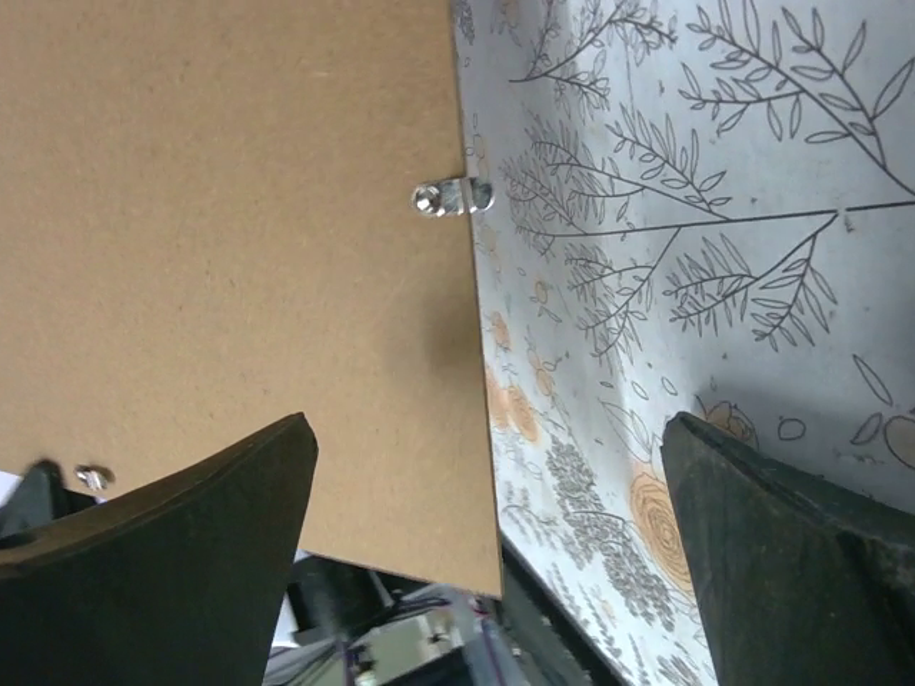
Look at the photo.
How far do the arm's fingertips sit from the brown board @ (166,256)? 4.7 inches.
